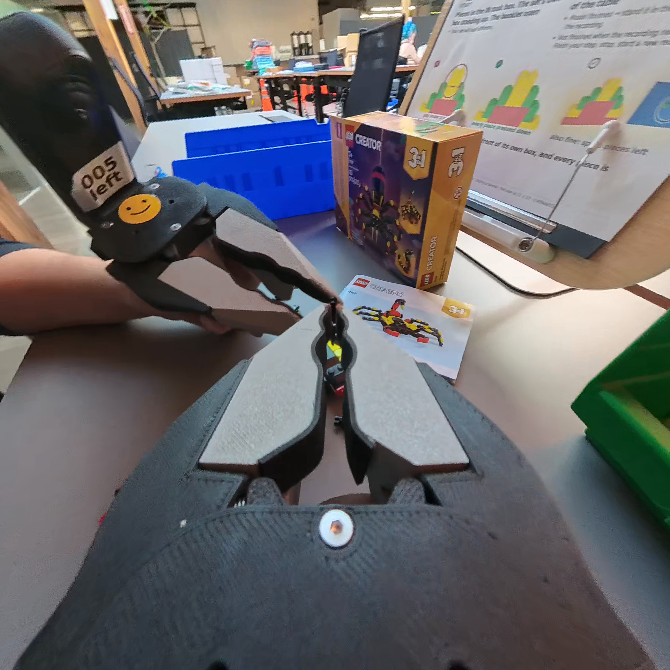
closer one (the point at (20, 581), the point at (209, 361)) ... point at (20, 581)
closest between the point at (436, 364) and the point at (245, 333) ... point at (436, 364)
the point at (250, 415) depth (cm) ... 7.6
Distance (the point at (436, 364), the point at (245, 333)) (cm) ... 18.0
